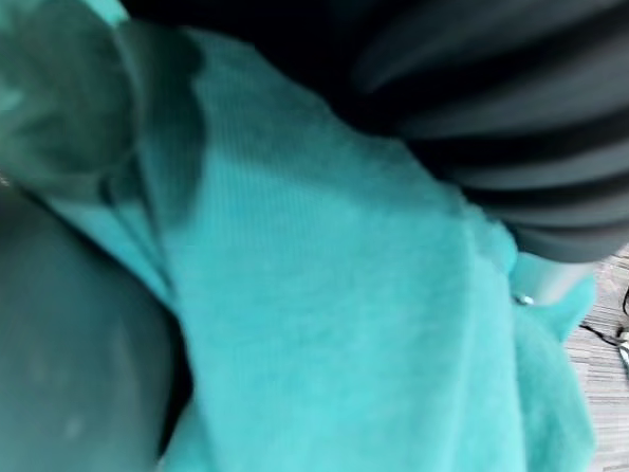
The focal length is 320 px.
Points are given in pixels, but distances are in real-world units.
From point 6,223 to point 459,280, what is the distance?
0.092 meters

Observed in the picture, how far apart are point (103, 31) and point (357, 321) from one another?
0.268ft

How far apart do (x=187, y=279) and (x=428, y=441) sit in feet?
0.201

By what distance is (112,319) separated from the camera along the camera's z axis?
6.9cm

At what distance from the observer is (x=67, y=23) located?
0.070m

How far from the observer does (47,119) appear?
0.068 meters

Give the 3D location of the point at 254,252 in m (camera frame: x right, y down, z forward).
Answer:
(-0.012, 0.003, 0.063)

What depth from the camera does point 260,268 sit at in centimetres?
6.4

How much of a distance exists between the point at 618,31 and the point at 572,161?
0.078 ft

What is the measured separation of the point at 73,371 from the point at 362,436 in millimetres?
58

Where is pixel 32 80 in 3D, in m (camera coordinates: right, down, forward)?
(-0.058, -0.032, 0.069)

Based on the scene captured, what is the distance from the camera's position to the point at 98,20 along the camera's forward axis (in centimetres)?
7.1

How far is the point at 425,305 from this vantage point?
72 millimetres

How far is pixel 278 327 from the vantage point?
0.065 metres

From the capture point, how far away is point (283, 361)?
0.070m

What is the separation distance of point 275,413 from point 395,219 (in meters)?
0.053

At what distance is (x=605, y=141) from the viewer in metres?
0.068

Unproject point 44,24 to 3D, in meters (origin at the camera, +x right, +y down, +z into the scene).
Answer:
(-0.057, -0.045, 0.070)
